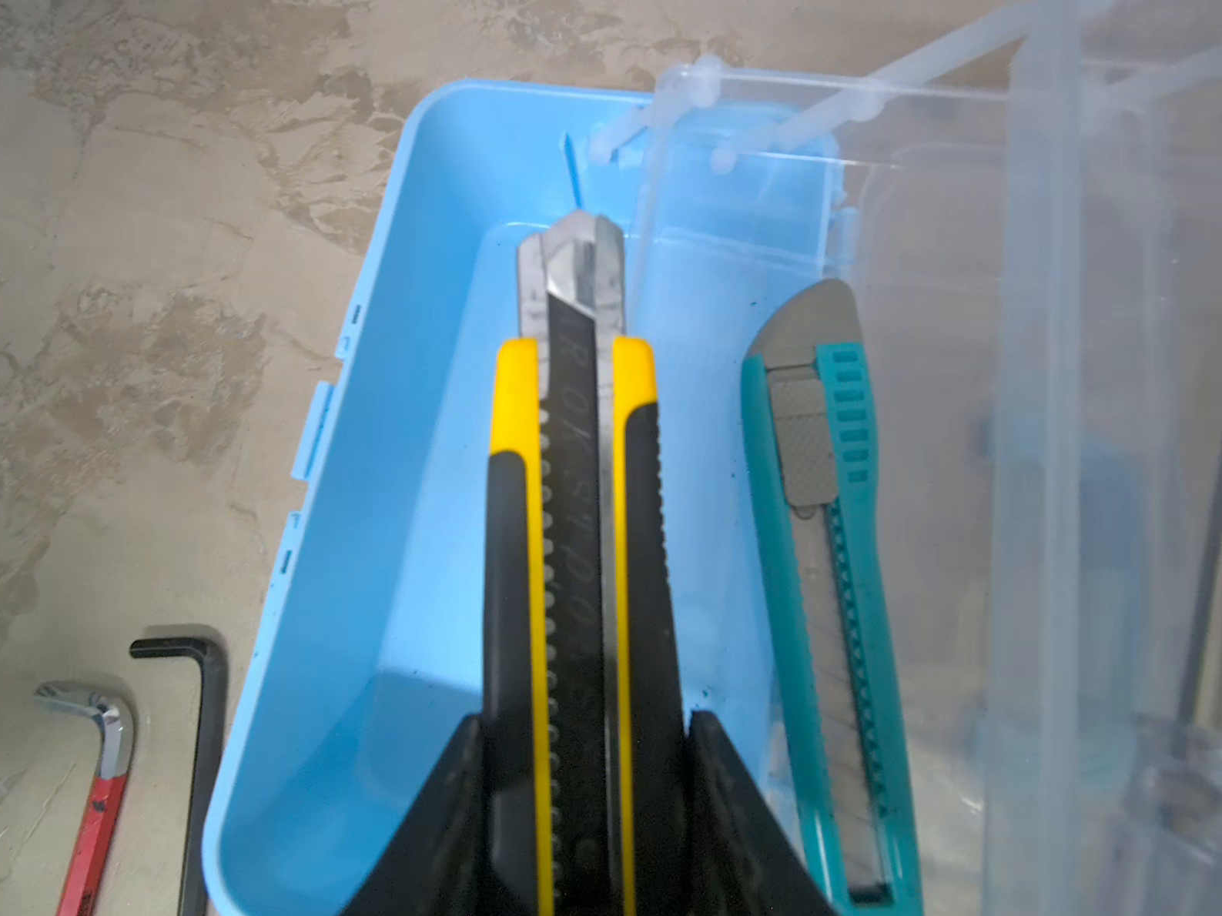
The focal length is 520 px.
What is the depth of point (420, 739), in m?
0.22
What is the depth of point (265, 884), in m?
0.15
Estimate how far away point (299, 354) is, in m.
0.27
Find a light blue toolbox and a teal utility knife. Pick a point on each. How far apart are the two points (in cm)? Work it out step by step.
Light blue toolbox: at (366, 559), depth ≈ 20.3 cm
Teal utility knife: at (836, 599), depth ≈ 13.2 cm
Gap in the image plane ≈ 14.9 cm
Depth gap = 20.3 - 13.2 = 7.1 cm
Straight-line distance = √(gap in the image plane² + depth gap²) = √(14.9² + 7.1²) = 16.5 cm
